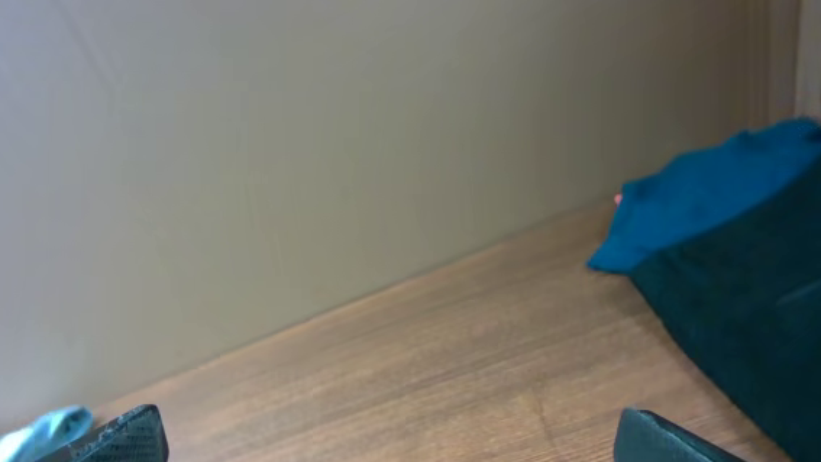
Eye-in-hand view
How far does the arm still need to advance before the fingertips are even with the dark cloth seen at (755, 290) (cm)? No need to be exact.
I'd say 23 centimeters.

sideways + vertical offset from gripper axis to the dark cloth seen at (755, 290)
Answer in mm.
It's 258 millimeters right and 92 millimeters down in the gripper's frame.

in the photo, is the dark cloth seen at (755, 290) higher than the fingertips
Yes.

